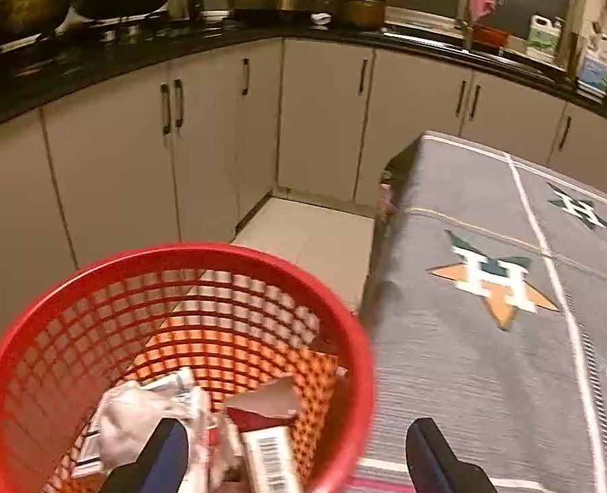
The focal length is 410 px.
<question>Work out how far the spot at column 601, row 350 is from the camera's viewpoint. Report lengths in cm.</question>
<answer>Approx. 22.7 centimetres.</answer>
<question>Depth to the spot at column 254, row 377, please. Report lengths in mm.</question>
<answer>Approx. 292 millimetres.</answer>
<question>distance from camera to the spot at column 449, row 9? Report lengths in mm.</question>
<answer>Approx. 1712 millimetres.</answer>
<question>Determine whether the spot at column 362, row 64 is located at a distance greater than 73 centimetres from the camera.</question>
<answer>Yes.</answer>
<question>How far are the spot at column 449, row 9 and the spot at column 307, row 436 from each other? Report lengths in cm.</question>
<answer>Approx. 211.7 centimetres.</answer>
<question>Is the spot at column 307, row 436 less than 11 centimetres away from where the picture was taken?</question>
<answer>No.</answer>
